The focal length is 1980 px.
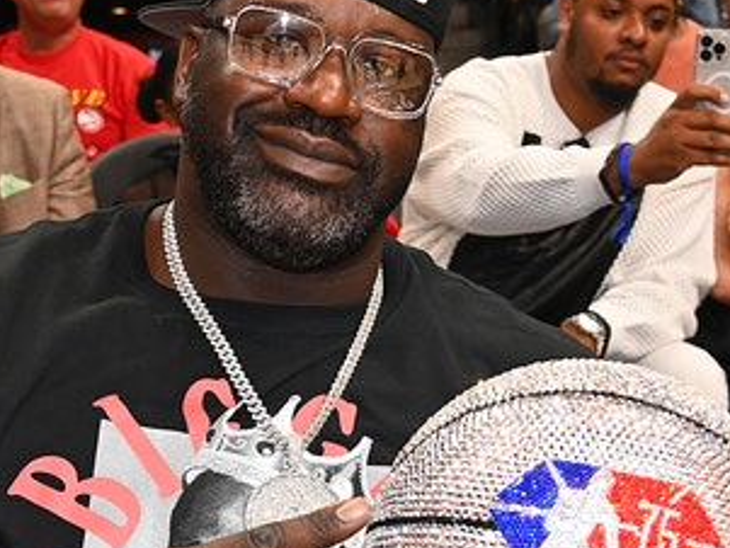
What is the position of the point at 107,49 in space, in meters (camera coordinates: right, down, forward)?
(-0.93, -0.81, 7.09)

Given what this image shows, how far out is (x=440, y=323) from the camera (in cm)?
246

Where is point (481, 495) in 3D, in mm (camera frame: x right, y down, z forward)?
(99, 190, 1704)

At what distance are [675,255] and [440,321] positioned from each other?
2.54 m

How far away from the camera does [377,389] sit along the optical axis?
2347mm

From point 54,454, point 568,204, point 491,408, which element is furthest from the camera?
point 568,204

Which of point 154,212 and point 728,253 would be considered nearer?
point 154,212

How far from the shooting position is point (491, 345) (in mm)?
2447

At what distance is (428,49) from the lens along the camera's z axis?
7.86ft

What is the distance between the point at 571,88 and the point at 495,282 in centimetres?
57

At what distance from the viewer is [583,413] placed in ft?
5.71

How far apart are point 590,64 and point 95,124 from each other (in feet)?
7.88

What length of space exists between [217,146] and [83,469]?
0.42 meters

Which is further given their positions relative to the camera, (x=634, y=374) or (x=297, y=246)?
(x=297, y=246)

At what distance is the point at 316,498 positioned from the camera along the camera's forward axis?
2182mm

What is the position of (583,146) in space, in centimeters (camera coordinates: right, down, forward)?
(54, -32, 499)

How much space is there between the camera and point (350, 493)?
2235 millimetres

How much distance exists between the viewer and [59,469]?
2214 millimetres

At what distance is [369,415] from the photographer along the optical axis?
2.32m

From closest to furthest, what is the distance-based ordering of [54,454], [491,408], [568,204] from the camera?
[491,408]
[54,454]
[568,204]

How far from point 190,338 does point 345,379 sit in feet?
0.62

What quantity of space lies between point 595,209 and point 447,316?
2.31m

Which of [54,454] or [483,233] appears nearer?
[54,454]
